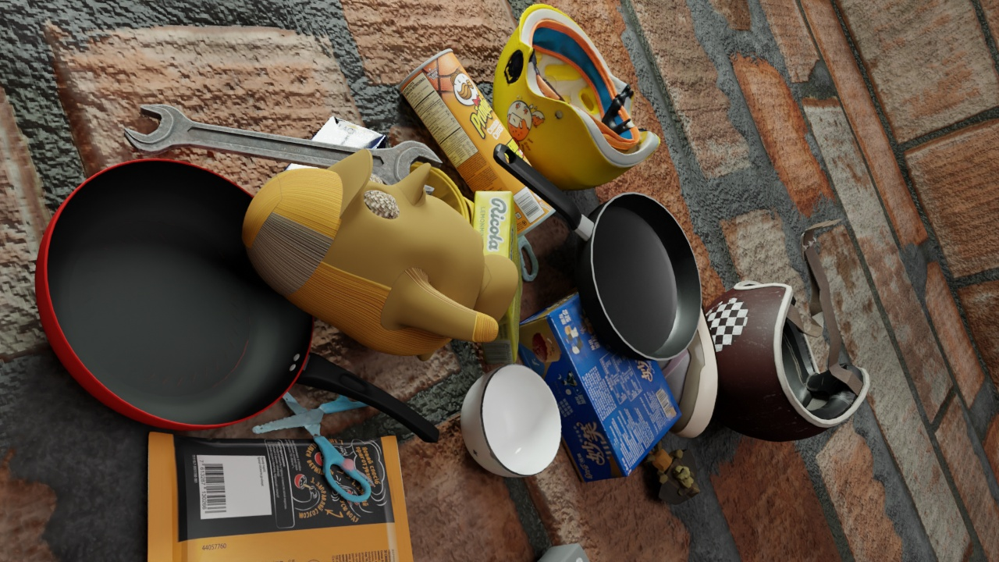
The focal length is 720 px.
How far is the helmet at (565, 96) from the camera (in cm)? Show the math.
Edges: (523, 11), (629, 169)
Real size across the line of sight ≈ 24.2 cm
Size in the image = √((629 - 523)² + (169 - 11)²) = 190 px
Depth = focal length · real size / size in the image = 720 · 24.2 / 190 = 91.7 cm
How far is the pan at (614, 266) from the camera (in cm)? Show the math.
Edges: (506, 145), (630, 356)
Real size across the line of sight ≈ 28.2 cm
Size in the image = √((630 - 506)² + (356 - 145)²) = 245 px
Depth = focal length · real size / size in the image = 720 · 28.2 / 245 = 82.9 cm
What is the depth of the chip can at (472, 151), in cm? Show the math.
Edges: (422, 64), (536, 227)
Real size across the line of sight ≈ 22.8 cm
Size in the image = √((536 - 422)² + (227 - 64)²) = 199 px
Depth = focal length · real size / size in the image = 720 · 22.8 / 199 = 82.5 cm
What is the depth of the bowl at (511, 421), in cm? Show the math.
Edges: (510, 364), (510, 477)
Real size across the line of sight ≈ 11.7 cm
Size in the image = 477 - 364 = 113 px
Depth = focal length · real size / size in the image = 720 · 11.7 / 113 = 74.5 cm
